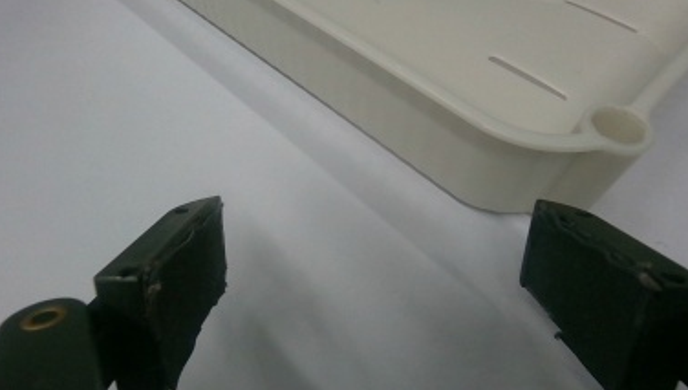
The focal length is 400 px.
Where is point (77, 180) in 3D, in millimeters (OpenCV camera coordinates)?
(-94, -5, 137)

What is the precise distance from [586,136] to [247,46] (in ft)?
0.458

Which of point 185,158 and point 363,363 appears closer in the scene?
point 363,363

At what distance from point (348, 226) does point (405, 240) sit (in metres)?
0.018

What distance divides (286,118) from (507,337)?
4.19 inches

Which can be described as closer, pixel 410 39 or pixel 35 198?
pixel 35 198

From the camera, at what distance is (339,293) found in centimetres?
11.4

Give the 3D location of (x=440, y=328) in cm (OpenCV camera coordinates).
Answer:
(2.6, 3.7, 10.9)

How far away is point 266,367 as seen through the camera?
102mm

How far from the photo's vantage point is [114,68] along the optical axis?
17.3 cm

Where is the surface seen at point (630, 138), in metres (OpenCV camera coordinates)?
(0.068, -0.013, 0.095)

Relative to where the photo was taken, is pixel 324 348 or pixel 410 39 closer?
pixel 324 348

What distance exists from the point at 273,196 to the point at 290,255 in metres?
0.023

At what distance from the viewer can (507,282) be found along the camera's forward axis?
0.117 m

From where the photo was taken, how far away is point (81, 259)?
0.391 feet

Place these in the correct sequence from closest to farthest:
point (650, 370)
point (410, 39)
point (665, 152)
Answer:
1. point (650, 370)
2. point (665, 152)
3. point (410, 39)

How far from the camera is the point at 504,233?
0.415 ft

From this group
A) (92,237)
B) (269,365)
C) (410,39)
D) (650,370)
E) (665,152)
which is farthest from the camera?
(410,39)

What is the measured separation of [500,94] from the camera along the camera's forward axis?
161mm

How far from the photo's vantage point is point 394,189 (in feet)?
0.446

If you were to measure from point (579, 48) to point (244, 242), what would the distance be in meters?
0.165

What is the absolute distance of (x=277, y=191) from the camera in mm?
135

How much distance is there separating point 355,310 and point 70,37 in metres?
0.188
